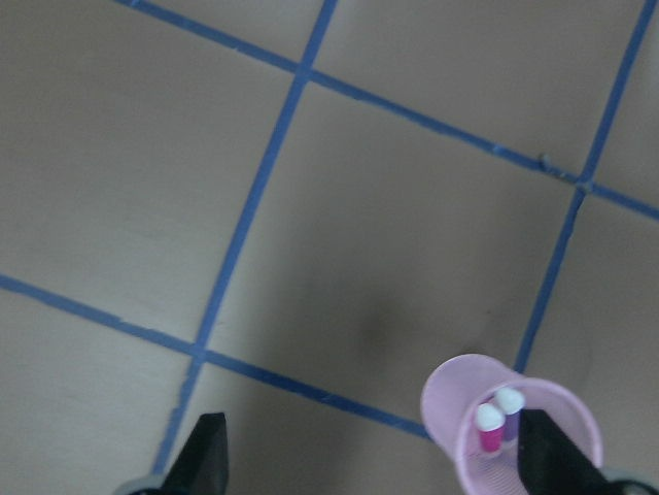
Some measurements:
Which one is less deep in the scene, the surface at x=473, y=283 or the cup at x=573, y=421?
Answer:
cup at x=573, y=421
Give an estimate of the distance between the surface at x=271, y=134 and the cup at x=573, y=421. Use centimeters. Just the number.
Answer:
28.7
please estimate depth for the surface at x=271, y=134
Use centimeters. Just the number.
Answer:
37.6
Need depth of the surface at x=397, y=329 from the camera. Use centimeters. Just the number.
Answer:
37.8
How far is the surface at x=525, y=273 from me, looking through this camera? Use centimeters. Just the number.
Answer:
38.8
